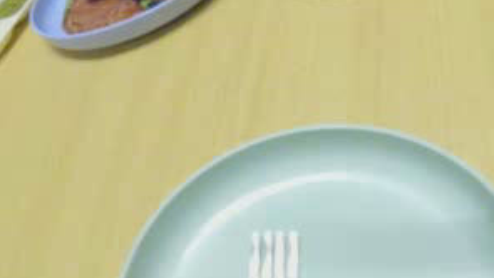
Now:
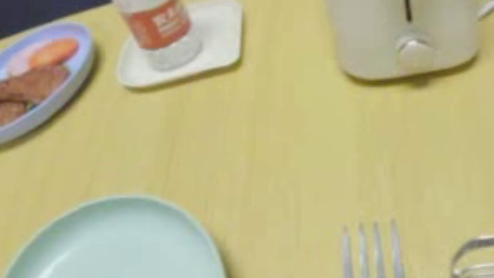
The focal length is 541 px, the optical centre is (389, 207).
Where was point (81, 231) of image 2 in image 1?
[264, 171]
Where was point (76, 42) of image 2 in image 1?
out of view
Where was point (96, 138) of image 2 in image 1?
[254, 47]
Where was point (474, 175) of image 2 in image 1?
out of view
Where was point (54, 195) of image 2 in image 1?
[197, 118]
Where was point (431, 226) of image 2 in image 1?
out of view
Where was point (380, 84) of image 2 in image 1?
out of view
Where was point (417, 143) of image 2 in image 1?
out of view
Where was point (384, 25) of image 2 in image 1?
out of view
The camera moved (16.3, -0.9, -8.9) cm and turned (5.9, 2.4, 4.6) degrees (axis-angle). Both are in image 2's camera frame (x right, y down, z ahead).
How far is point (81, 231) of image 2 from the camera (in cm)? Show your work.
Match in image 1: (264, 171)
Lens distortion: too large to triangulate
Depth by eye ≈ 37.9 cm
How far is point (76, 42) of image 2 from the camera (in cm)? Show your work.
Match in image 1: out of view, so can't triangulate
Depth by eye ≈ 55.0 cm
